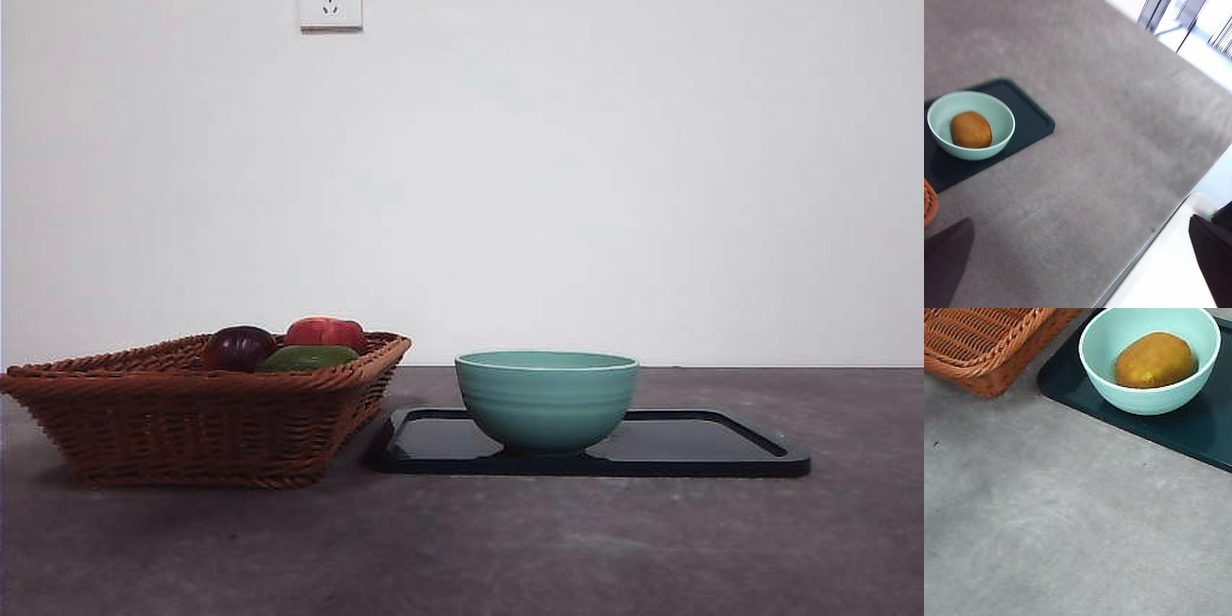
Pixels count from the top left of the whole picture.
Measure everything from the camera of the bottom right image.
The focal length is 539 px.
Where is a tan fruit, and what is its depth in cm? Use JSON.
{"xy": [1155, 360], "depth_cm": 46.2}
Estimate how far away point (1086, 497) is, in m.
0.450
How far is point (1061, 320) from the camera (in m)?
0.547
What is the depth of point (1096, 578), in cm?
40.8
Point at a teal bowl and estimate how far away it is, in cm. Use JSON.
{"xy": [1134, 391], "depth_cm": 44.0}
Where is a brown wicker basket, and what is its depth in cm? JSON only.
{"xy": [950, 312], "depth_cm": 59.4}
